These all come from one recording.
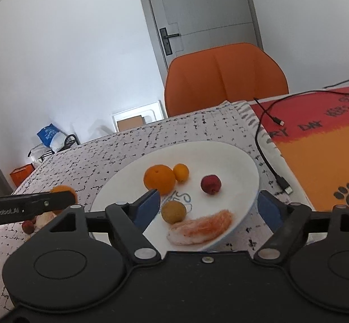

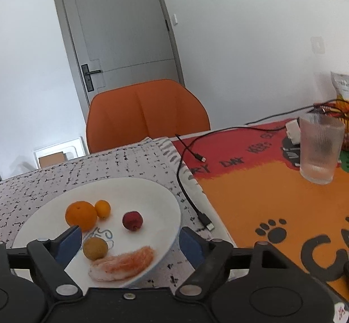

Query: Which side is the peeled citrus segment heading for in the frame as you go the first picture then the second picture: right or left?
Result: left
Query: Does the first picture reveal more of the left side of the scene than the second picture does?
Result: yes
